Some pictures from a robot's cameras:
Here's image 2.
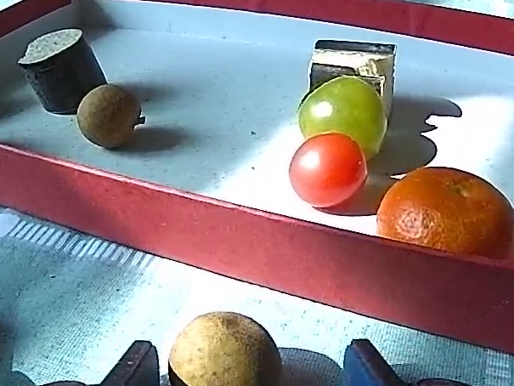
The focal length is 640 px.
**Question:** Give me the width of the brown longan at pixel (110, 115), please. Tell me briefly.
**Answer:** 0.026 meters

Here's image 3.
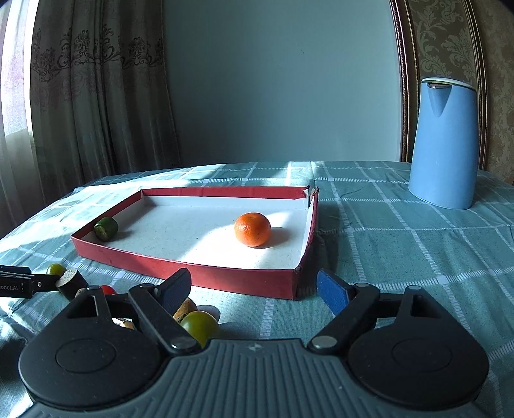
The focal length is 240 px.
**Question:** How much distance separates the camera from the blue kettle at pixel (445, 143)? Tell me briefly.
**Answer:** It's 0.302 meters away.

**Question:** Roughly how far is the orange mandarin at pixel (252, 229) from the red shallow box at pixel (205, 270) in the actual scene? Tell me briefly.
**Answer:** ~0.081 meters

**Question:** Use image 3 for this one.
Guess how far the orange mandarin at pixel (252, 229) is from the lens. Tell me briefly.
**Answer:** Roughly 0.270 meters.

